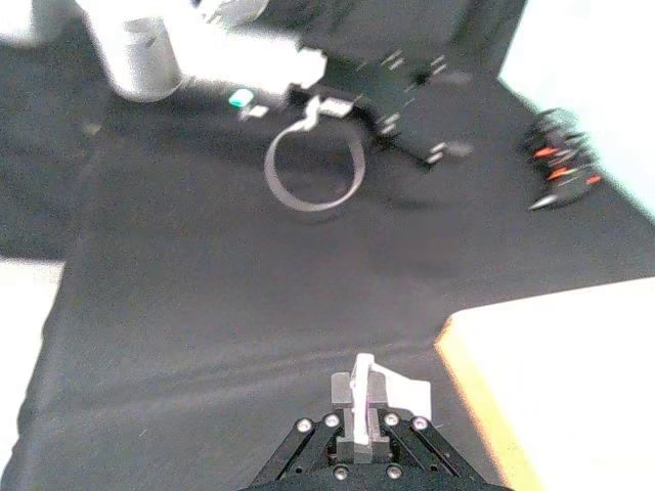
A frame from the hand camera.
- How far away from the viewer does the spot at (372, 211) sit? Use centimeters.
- I'd say 39.4 cm.
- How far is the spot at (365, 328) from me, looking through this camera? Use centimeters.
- The camera is 30.3 cm from the spot at (365, 328).
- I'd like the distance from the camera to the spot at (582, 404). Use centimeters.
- Looks like 28.6 cm.
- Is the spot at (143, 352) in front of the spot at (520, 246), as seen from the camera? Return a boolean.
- true
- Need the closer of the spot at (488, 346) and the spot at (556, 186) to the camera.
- That would be the spot at (488, 346).
